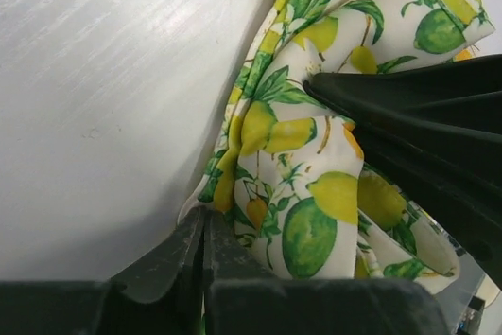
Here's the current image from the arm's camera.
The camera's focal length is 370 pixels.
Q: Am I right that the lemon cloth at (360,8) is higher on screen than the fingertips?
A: yes
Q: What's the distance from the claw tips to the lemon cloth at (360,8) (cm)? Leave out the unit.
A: 10.0
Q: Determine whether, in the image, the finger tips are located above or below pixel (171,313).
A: above
